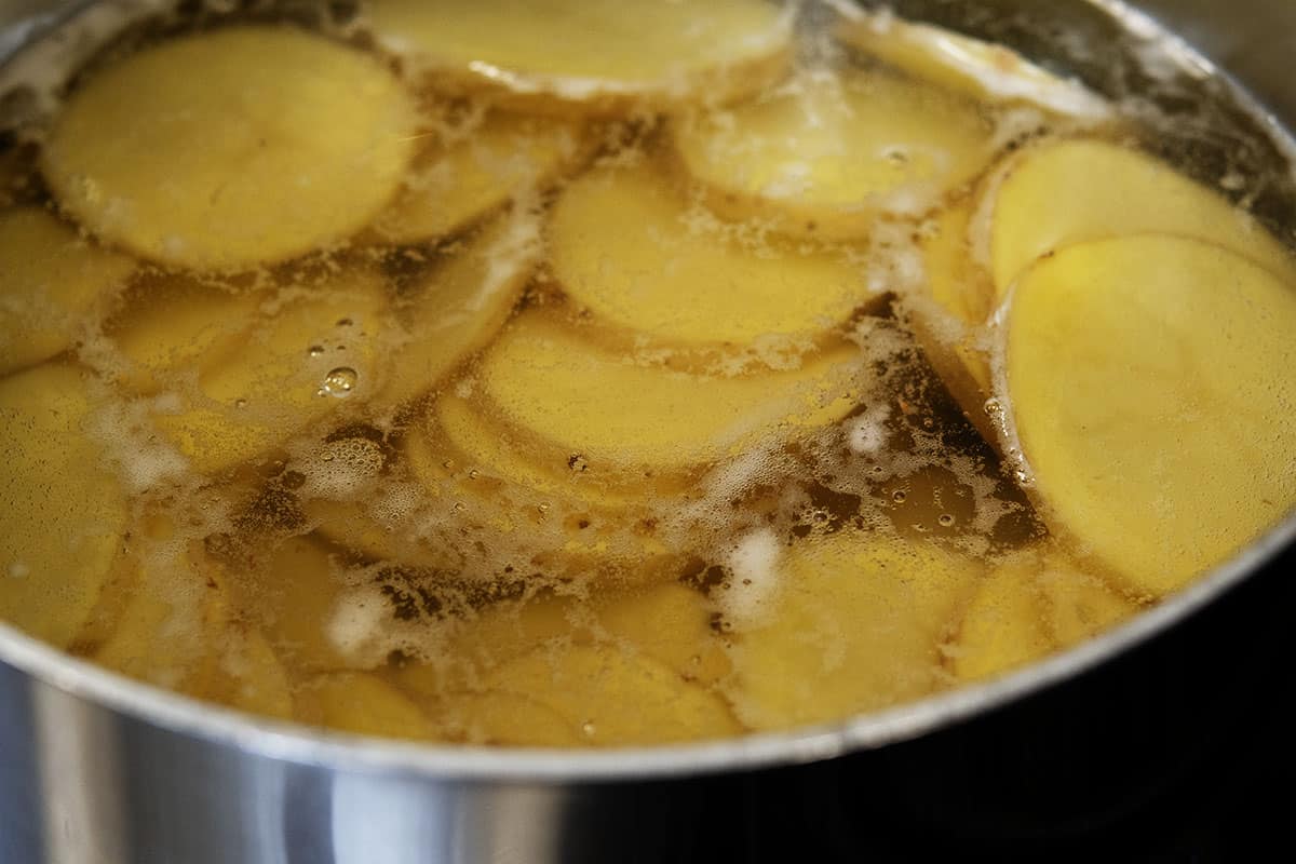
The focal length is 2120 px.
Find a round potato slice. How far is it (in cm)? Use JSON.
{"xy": [648, 403], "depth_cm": 33.2}
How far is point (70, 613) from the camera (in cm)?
29.8
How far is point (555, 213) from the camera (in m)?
0.365
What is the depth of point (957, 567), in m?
0.314
